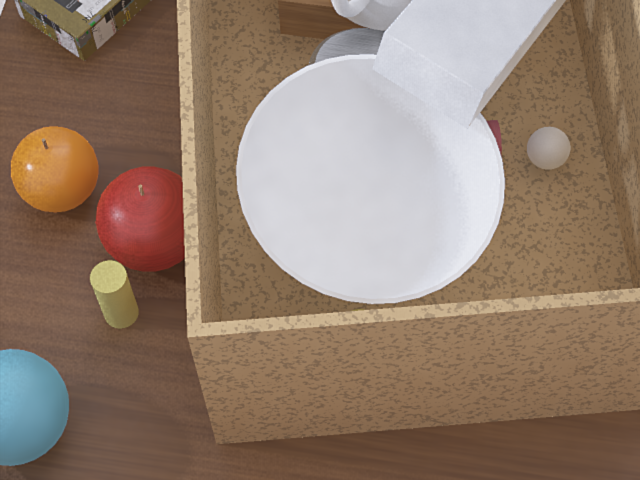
Q: In this picture, how far from the camera is the spot at (152,367), in inches? Digits only.
A: 34.0
Q: how far away is the cylinder at (114,294) from the ball at (548,148)
Answer in inches. Digits only.
A: 12.6
Q: Depth of the spot at (196,21) from the viewer, in inches? Digits only.
A: 33.6
Q: Tell me the distance from the viewpoint to the ball at (548,148). Answer in inches. Digits only.
A: 35.6
Q: Estimate depth: the cylinder at (114,294). Answer in inches. Digits only.
A: 32.8
Q: Which is more close to camera, the spot at (302,41) or the spot at (265,168)?
A: spot at (265,168)
Q: Find the distance between the spot at (566,463) and the bowl at (366,184). Answer in inches. Digits only.
A: 8.8
